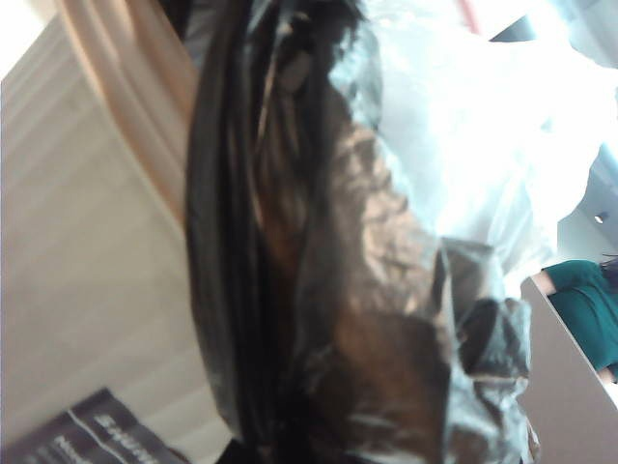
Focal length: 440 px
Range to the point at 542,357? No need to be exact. 25 inches.
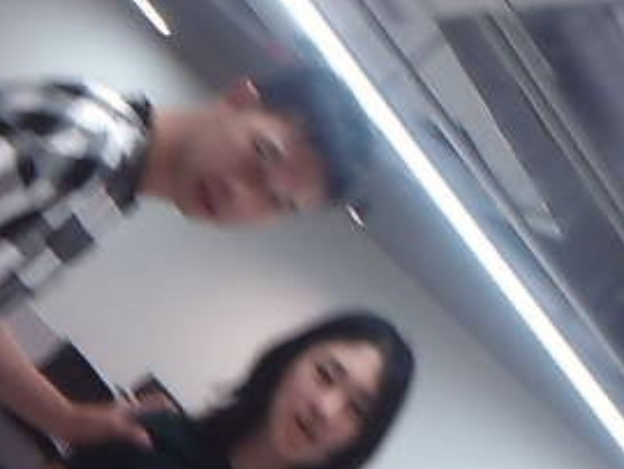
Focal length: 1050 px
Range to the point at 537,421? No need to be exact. 215 inches.
